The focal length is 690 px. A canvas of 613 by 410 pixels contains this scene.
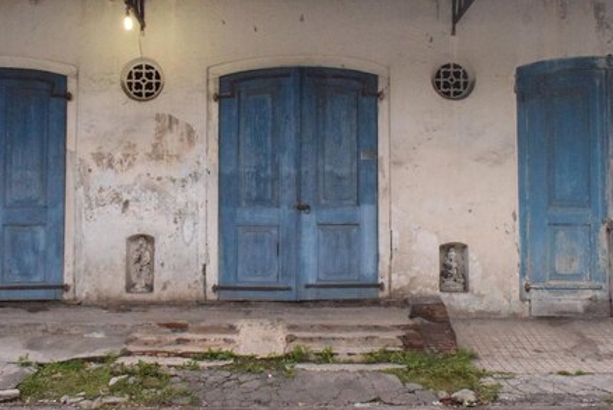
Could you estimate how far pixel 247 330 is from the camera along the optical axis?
6365mm

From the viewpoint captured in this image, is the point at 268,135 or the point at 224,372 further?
the point at 268,135

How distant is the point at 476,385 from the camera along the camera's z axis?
5558mm

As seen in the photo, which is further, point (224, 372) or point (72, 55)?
point (72, 55)

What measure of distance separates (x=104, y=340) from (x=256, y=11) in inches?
146

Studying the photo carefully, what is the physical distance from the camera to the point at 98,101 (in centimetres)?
738

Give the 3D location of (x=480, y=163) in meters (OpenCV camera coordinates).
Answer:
(1.86, -0.45, 7.45)

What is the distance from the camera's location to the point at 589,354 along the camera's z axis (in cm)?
636

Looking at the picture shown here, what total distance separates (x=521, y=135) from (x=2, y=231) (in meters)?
5.65

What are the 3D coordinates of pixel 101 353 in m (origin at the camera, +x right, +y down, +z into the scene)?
(-1.77, 1.28, 5.97)

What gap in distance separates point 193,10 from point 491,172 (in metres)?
3.64

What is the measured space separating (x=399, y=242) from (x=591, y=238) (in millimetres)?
2051

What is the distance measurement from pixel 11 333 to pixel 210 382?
7.03ft

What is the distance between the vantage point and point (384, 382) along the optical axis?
5.54m

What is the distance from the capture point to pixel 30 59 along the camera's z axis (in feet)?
24.0

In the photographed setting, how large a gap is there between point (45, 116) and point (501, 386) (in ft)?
17.4

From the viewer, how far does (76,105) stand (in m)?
7.38

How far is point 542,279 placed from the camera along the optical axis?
24.5 ft

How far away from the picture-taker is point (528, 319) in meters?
7.37

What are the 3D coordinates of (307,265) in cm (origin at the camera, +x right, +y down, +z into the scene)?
(1, 64, 735)
